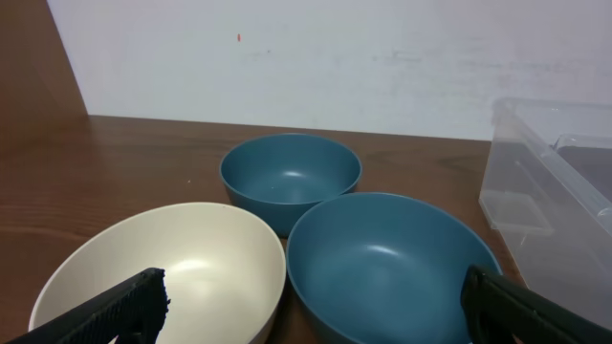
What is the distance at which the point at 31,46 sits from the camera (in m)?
0.53

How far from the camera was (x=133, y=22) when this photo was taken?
0.55 meters

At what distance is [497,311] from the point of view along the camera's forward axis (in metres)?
0.08

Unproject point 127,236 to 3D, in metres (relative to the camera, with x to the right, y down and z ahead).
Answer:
(-0.159, 0.056, 0.272)

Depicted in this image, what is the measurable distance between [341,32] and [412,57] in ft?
0.43

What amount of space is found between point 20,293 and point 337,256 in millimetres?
294

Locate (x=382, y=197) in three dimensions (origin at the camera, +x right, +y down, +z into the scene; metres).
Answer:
(0.075, 0.025, 0.316)

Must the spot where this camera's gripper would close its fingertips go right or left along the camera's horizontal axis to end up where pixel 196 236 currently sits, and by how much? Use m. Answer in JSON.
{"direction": "left", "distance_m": 0.107}

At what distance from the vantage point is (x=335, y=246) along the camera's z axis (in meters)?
0.32

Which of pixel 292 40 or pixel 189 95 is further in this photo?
pixel 189 95

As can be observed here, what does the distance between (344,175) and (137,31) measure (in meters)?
0.47

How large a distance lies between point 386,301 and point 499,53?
47.6 centimetres

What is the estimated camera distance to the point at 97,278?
249mm

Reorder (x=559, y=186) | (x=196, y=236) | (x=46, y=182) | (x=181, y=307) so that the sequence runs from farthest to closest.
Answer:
(x=46, y=182), (x=196, y=236), (x=181, y=307), (x=559, y=186)

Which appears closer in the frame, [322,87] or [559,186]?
[559,186]

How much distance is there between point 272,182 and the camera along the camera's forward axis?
0.44m

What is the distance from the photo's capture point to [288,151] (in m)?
0.45

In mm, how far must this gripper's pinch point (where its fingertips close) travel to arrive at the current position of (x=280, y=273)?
151

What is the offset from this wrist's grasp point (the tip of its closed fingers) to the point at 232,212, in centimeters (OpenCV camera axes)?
(-7.0, 0.4, 19.7)

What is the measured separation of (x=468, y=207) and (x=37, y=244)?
1.676ft

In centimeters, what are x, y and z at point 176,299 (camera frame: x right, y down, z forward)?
(-11.9, 11.4, 27.8)

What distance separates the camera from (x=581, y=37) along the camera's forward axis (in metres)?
0.50

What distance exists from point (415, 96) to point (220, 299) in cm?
47.8

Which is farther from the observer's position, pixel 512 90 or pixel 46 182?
pixel 512 90

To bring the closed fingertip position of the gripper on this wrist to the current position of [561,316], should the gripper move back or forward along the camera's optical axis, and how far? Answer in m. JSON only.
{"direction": "back", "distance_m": 0.033}

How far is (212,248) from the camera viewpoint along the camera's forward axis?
0.30m

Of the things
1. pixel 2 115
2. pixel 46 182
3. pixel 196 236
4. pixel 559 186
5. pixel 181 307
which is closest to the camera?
pixel 559 186
